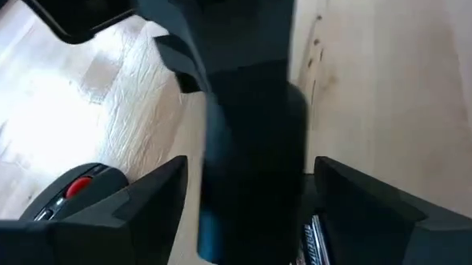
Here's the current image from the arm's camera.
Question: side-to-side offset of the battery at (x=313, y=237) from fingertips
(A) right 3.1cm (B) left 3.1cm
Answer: (A) right 3.1cm

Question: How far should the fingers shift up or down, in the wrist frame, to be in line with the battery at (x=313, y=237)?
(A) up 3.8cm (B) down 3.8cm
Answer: (B) down 3.8cm

